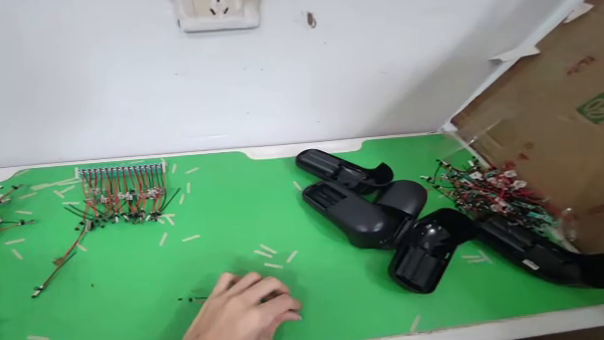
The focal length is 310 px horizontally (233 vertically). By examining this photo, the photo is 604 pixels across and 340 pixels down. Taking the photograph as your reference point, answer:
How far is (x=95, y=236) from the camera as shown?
1.154 ft

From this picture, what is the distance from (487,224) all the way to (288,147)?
0.300m

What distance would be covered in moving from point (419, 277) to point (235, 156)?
327mm

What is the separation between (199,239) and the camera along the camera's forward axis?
0.377 m

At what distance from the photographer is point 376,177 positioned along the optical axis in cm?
47.6

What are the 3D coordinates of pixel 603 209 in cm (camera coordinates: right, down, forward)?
(34.7, 6.5, 43.3)

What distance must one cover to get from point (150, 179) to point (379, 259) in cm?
34.2

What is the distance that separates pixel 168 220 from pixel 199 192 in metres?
0.070

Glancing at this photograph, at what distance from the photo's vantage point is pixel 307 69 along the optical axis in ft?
1.450

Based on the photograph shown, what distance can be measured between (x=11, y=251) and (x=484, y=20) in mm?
695

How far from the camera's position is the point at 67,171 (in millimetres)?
416

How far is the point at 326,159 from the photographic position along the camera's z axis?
1.579 feet

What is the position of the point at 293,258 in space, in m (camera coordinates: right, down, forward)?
(-0.011, 0.143, 0.376)

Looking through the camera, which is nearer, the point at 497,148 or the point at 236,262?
the point at 236,262

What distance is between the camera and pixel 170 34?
1.126ft

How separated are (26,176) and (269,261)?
39.2 cm

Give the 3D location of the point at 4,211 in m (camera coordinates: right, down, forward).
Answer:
(-0.399, 0.072, 0.356)

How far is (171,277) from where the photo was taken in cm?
33.4

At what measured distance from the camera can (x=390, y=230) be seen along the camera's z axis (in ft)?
1.354
